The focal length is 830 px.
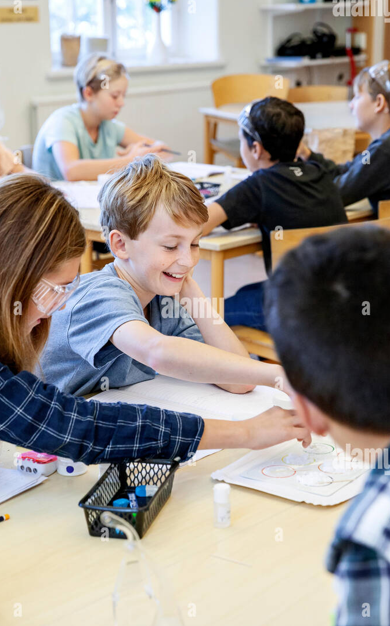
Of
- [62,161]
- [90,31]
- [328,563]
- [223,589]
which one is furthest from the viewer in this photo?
[90,31]

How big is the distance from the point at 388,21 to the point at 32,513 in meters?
5.85

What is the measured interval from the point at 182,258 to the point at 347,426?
44.8 inches

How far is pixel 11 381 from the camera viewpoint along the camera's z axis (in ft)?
3.94

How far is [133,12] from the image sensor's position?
554 centimetres

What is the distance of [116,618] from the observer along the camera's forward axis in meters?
0.93

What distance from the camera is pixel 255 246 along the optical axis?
115 inches

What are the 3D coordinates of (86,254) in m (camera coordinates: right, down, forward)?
(-0.41, -0.22, 3.13)

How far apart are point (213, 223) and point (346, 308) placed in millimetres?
2154

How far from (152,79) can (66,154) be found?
2042 mm

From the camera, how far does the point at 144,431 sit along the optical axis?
128cm

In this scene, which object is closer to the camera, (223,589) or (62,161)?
(223,589)

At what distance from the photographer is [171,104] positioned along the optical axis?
5.58m

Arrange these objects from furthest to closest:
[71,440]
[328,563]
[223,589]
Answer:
[71,440] → [223,589] → [328,563]

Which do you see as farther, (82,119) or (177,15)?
(177,15)

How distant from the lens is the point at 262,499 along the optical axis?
126cm

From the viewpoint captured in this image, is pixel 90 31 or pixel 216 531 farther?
pixel 90 31

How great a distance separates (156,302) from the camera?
6.26 ft

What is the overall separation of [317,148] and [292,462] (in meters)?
3.27

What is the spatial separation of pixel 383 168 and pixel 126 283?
169cm

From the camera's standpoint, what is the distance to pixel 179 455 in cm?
132

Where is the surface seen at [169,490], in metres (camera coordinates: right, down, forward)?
(-0.04, 0.27, 1.25)

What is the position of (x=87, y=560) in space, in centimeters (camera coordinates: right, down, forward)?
(-14, 33, 109)
